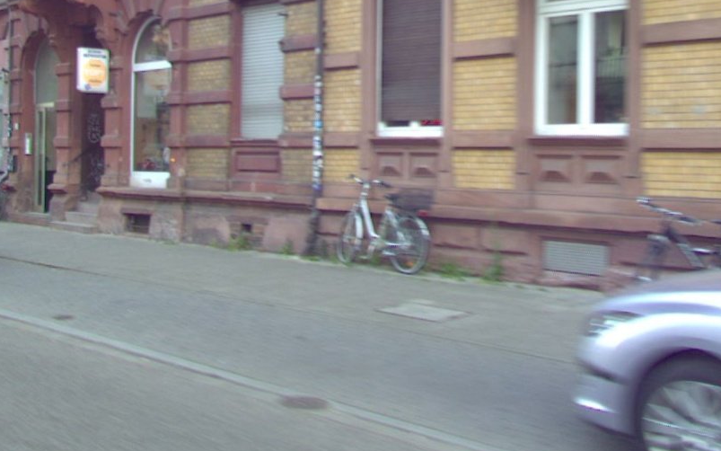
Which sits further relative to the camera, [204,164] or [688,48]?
[204,164]

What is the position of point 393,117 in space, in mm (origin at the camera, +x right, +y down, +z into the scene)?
(448, -1415, 11880)

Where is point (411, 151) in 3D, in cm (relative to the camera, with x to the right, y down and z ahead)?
(67, -94, 1156)

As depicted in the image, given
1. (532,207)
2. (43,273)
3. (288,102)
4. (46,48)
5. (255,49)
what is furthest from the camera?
(46,48)

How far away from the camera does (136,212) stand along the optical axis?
15499mm

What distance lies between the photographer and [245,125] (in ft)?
46.5

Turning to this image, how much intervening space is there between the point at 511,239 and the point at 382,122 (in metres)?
2.67

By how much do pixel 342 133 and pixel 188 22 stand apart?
4018mm

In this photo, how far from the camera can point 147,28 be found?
623 inches

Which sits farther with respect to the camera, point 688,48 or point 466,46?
point 466,46

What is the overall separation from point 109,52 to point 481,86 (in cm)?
809

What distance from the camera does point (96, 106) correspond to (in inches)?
691

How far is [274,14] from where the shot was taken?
13.6 m

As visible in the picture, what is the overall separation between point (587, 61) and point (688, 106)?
52.9 inches

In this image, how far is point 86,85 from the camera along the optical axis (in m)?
15.6

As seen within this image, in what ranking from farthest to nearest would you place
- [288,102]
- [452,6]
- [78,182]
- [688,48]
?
[78,182]
[288,102]
[452,6]
[688,48]

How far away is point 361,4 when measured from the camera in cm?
1195

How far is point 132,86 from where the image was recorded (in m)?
16.1

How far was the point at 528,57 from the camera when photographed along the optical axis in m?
10.2

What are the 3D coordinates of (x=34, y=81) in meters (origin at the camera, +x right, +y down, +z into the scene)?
(-6.84, -2.95, 18.72)

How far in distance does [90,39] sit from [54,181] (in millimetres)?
3459

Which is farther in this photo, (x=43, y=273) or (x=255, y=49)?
(x=255, y=49)

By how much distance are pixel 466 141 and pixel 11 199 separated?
1165 centimetres
